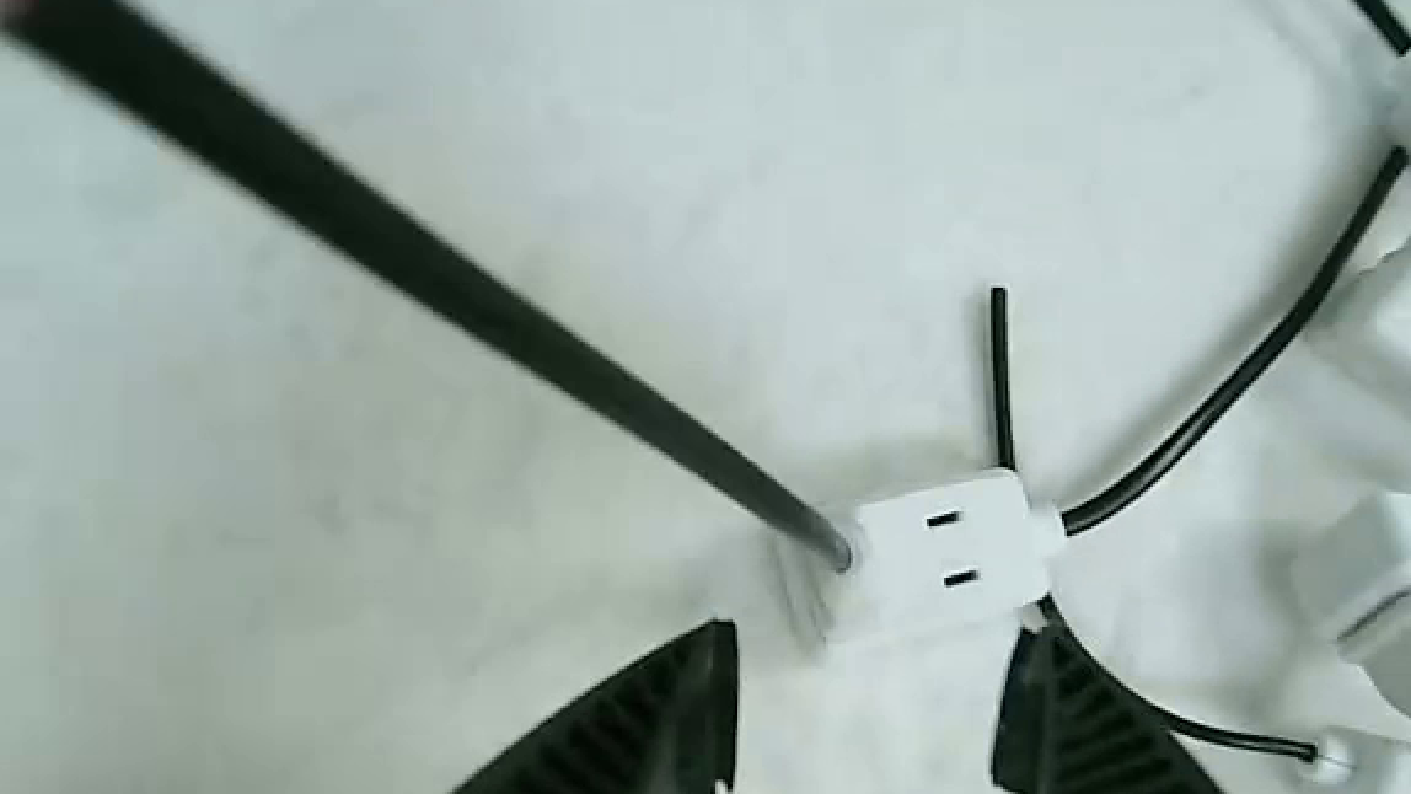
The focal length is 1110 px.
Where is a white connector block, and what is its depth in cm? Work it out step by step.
Location: (952, 554)
Edge pixels: (790, 595), (1062, 527)
Apparent span = √((1062 - 790)² + (595 - 527)²) = 280 px
Physical span ≈ 5.7 cm
Distance from the camera = focal length · physical span / apparent span = 1110 · 5.7 / 280 = 22.6 cm
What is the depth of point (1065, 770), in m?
0.105
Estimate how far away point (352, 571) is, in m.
0.214
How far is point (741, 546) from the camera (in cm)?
22.4
